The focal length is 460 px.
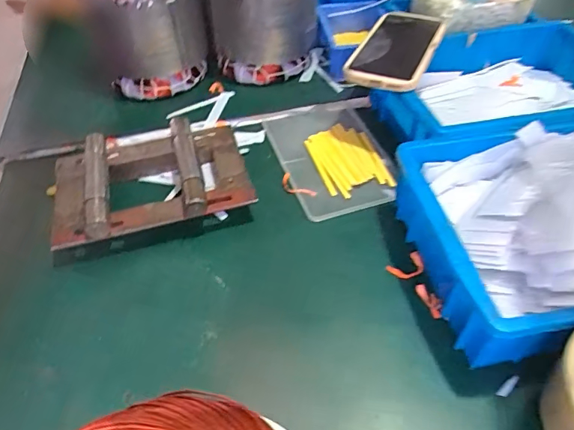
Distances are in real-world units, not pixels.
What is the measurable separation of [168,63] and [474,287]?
0.501 metres

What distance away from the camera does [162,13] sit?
568 mm

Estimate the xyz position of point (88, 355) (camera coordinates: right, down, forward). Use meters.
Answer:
(-0.169, 0.119, 0.394)

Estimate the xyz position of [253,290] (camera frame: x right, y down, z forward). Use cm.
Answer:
(-3.1, 6.9, 42.3)

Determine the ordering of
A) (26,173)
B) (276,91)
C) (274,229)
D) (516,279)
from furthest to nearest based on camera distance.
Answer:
(276,91) → (26,173) → (274,229) → (516,279)

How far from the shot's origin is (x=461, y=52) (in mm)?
586

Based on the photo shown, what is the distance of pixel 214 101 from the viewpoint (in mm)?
625

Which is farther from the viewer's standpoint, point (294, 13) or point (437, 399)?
point (294, 13)

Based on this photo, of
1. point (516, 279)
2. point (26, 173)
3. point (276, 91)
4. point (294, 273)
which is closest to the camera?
point (516, 279)

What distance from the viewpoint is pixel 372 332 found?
393 millimetres

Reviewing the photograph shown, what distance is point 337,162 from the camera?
1.729ft

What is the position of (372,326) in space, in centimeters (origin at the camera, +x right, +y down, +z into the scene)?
(7.4, 9.6, 39.8)

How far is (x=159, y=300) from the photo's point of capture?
424 millimetres

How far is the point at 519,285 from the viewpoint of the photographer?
0.341 metres

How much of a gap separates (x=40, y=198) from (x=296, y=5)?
39.7 cm

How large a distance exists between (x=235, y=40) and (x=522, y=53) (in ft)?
1.265

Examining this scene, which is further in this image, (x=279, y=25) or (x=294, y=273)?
(x=279, y=25)

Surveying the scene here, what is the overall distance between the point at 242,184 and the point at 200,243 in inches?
2.93

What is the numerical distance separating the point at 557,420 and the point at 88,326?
1.200ft

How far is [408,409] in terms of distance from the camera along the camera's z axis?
1.156 feet

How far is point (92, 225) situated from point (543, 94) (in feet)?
1.759

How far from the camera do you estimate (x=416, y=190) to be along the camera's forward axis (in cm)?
39.1
